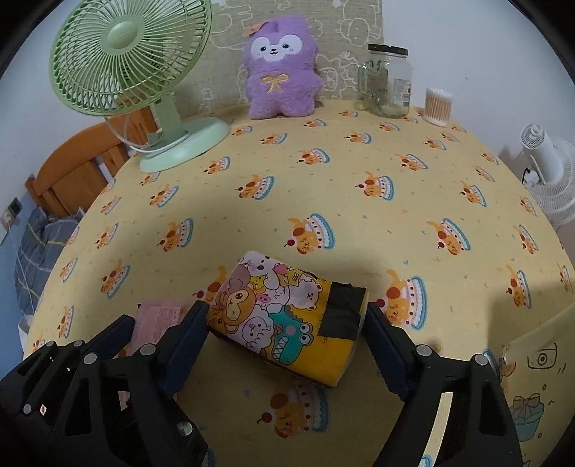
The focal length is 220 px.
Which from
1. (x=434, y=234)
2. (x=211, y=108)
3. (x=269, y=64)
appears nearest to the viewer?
(x=434, y=234)

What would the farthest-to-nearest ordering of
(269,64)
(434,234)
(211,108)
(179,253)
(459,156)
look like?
(211,108), (269,64), (459,156), (179,253), (434,234)

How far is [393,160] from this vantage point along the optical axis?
0.721 ft

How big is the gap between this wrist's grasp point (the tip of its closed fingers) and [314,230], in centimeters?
6.4

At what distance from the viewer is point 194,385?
10.2 centimetres

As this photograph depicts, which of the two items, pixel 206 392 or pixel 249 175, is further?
pixel 249 175

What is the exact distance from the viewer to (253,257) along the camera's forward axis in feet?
0.414

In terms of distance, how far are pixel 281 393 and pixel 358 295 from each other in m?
0.065

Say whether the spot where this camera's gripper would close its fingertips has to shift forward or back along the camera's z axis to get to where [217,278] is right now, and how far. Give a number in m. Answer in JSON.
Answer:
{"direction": "forward", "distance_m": 0.020}

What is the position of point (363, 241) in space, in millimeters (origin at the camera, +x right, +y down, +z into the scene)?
(56, -3, 154)

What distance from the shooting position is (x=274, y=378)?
0.103 m

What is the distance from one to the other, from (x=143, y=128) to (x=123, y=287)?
1.564 ft

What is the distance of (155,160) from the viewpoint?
0.282 metres

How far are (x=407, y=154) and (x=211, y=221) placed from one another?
238mm

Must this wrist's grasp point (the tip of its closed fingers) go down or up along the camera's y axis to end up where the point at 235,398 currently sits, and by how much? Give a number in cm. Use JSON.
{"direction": "down", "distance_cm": 4.6}

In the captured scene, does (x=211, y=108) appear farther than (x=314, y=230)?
Yes

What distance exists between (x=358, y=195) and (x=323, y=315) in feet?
0.412

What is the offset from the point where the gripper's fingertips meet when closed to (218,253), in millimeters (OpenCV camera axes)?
(-52, -31, 34)

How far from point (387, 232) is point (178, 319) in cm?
16.1

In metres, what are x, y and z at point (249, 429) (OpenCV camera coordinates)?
(-0.019, 0.095, 0.085)

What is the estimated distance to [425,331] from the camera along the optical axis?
10.5 cm

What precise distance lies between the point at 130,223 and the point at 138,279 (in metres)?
0.092

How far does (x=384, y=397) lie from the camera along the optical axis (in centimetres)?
8.7

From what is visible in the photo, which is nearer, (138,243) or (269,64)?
(138,243)

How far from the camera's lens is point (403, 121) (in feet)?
0.999

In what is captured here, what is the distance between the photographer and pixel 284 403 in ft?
0.307

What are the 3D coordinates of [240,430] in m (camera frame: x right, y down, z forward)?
(-0.023, 0.096, 0.085)
